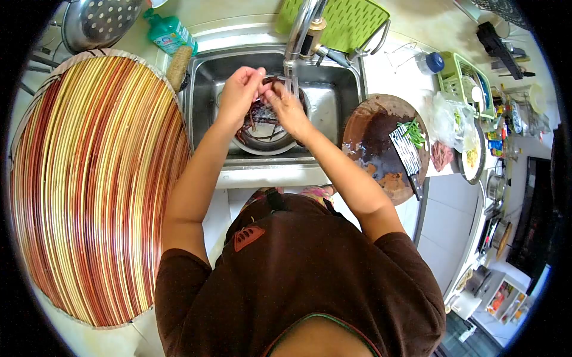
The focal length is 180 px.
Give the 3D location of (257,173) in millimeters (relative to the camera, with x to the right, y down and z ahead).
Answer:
(-91, 14, 562)

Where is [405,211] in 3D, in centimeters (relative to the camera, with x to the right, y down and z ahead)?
(114.7, 41.1, 146.5)

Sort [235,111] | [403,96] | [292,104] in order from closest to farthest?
[235,111]
[292,104]
[403,96]

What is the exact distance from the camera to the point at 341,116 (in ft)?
2.468

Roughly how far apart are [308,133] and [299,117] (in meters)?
0.036

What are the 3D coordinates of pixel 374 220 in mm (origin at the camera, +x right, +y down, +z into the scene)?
(171, 100, 316)

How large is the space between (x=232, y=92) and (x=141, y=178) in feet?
0.909

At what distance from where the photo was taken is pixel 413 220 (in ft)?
4.770

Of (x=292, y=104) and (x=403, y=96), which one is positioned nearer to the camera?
(x=292, y=104)

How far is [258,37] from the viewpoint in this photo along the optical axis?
50.2 cm

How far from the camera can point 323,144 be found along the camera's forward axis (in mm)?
354

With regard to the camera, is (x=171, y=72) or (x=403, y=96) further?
(x=403, y=96)

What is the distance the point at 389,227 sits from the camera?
303 mm

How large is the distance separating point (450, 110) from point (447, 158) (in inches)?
12.09

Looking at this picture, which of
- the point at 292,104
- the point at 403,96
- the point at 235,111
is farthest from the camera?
the point at 403,96

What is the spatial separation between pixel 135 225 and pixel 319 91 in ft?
2.562

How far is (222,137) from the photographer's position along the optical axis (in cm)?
29.5

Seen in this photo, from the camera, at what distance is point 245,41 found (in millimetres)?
504

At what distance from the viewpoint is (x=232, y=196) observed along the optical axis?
57.66 inches

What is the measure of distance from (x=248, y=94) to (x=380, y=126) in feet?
1.410

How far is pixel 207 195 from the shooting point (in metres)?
0.304

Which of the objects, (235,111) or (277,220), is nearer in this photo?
(235,111)

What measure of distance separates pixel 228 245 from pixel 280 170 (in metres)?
0.306
